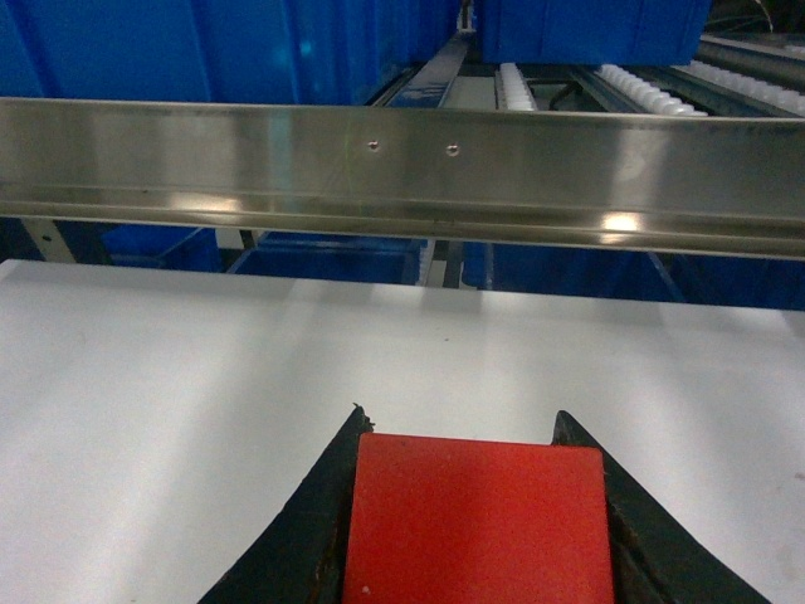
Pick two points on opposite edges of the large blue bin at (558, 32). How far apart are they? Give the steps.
Actual size: about 32.7 cm
Edge pixels: (479, 32), (701, 32)
Apparent size = 701 - 479 = 222 px
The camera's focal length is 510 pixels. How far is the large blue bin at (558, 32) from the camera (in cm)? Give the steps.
Depth = focal length * actual size / apparent size = 510 * 32.7 / 222 = 75.1 cm
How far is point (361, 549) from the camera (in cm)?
6.8
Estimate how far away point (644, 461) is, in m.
0.348
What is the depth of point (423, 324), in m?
0.449
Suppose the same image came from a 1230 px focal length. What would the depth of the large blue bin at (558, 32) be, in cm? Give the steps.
Depth = focal length * actual size / apparent size = 1230 * 32.7 / 222 = 181.2 cm
